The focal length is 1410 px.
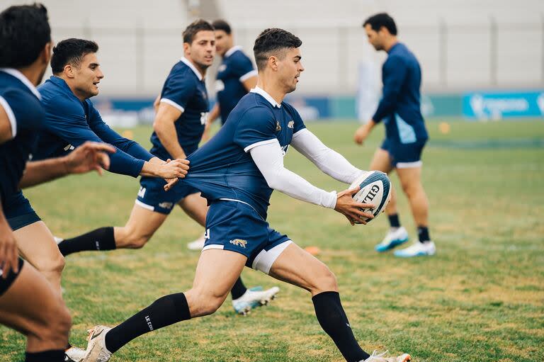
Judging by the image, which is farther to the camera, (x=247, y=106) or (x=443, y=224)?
(x=443, y=224)

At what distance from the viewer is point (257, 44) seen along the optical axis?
31.5 feet

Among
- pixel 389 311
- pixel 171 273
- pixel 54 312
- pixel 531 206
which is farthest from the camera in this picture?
pixel 531 206

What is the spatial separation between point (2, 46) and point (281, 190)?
263 cm

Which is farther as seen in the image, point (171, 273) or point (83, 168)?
point (171, 273)

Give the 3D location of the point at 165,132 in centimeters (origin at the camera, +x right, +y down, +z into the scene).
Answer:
(-98, -44, 1298)

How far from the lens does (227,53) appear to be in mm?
18219

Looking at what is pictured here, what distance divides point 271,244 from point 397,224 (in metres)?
8.73

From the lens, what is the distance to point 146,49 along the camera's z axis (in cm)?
7694

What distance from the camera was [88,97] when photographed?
35.0 feet

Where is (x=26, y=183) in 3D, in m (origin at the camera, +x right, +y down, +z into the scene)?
(-1.29, 0.01, 7.44)

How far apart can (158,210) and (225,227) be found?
3.92 m

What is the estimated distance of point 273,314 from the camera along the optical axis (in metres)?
12.4

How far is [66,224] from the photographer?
2087 cm

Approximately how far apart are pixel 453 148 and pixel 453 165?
283 inches

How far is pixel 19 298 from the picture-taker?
22.7 feet

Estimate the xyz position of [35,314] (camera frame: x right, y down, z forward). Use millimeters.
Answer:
(-1168, 662, 6992)

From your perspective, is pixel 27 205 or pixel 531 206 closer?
pixel 27 205

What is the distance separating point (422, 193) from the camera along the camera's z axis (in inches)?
670

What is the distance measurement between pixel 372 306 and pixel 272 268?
3.59 meters

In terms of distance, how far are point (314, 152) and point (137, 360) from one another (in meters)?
1.95

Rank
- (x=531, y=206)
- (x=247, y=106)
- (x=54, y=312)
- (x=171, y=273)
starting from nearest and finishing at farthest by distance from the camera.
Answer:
(x=54, y=312) < (x=247, y=106) < (x=171, y=273) < (x=531, y=206)

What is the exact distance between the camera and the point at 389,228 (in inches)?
814
